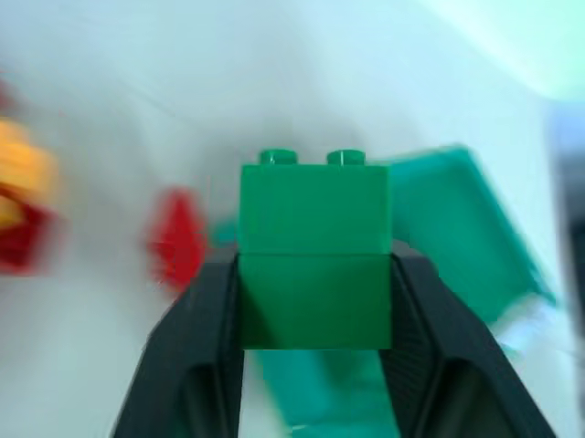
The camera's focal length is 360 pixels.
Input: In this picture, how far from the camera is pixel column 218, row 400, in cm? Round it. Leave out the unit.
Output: 6
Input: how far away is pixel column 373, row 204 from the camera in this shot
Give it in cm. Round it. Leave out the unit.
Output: 8
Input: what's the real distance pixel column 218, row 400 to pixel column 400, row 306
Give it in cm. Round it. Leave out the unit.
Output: 4
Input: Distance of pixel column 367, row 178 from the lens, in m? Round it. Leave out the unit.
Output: 0.08
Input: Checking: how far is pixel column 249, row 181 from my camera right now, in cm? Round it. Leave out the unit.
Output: 8
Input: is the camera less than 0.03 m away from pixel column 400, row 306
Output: Nope
